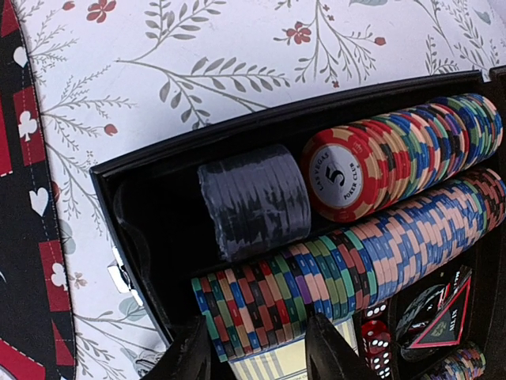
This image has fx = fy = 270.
For alignment with the poker chips at <356, 261>, the direction of travel is right.
To be aimed dead at the poker chips at <356, 261>, I should move in my camera view up.
The approach depth from the fingertips to the poker chips at <356, 261> is about 1.3 cm.
